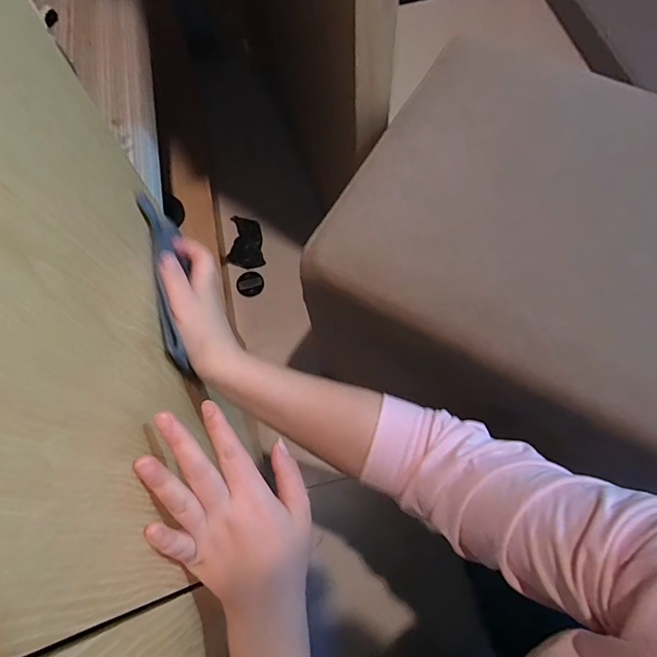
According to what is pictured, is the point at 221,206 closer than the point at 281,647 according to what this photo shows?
No

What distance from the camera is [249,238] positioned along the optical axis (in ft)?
3.34

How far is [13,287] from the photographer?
210 mm

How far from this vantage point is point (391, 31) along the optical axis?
0.49 meters

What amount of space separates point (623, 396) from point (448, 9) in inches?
35.90

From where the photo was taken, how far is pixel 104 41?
2.040 feet

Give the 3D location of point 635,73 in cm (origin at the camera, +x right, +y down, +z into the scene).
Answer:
(72.7, -60.3, 108.0)

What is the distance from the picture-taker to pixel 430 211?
52.6cm

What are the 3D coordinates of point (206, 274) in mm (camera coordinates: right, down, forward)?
(-119, -52, 443)

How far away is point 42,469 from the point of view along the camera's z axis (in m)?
0.20

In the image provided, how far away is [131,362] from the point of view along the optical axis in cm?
32.4

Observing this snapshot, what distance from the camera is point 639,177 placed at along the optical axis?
0.63 meters

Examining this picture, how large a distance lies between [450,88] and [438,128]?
0.179 ft

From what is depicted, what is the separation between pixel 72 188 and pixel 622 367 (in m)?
0.49

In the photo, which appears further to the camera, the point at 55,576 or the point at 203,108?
the point at 203,108

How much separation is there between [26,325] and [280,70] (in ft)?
3.55

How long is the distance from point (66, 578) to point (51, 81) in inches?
11.65

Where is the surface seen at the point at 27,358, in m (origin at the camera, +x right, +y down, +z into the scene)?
(-0.137, 0.014, 0.208)

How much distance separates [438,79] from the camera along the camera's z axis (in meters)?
0.56

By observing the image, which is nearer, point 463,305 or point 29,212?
point 29,212

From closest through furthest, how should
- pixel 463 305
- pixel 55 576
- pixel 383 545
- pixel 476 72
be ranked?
pixel 55 576
pixel 463 305
pixel 476 72
pixel 383 545

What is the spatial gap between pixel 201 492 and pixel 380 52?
0.48m

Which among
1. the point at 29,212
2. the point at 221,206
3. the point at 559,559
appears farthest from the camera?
the point at 221,206
